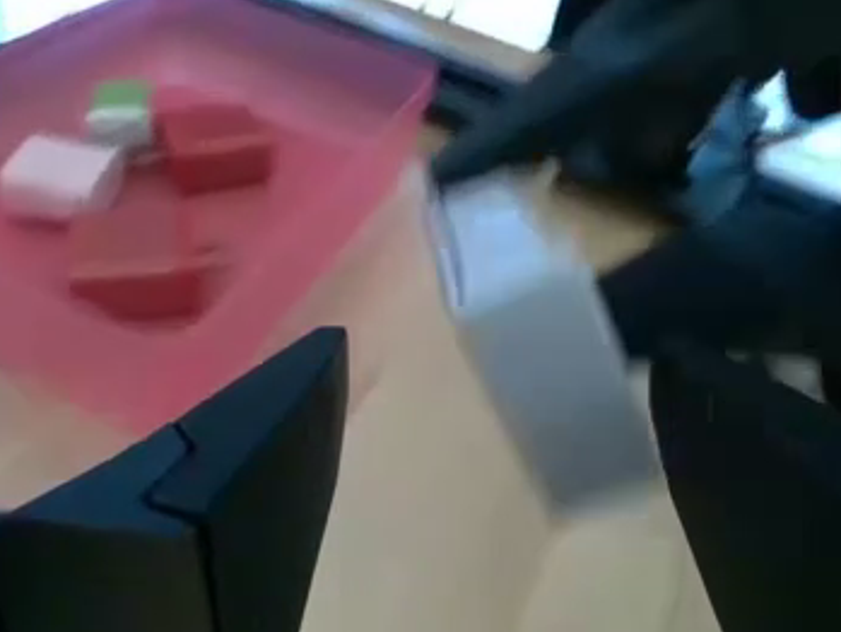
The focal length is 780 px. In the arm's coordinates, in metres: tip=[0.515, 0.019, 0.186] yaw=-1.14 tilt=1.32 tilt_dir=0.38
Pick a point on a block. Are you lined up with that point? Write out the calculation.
Block: at (538, 353)
Where the gripper would land if lowered vertically: (496, 363)
Offset right in the picture ≈ 0.000 m
Offset up in the picture ≈ -0.013 m
Picture right, in the arm's axes = (cos(yaw), sin(yaw)) = (cos(-1.14), sin(-1.14)) = (0.418, -0.909)
Picture up, in the arm's axes = (-sin(yaw), cos(yaw)) = (0.909, 0.418)
Move = offset right · picture right + offset up · picture up = 0.000 · (0.418, -0.909) + (-0.013) · (0.909, 0.418) = (-0.012, -0.005) m
Goal = tip + move = (0.515, 0.019) + (-0.012, -0.005) = (0.503, 0.014) m
Length of the move = √((-0.012)² + (-0.005)²) = 0.013 m
Lined up (within 0.02 m)? 0.013 < 0.02, so yes
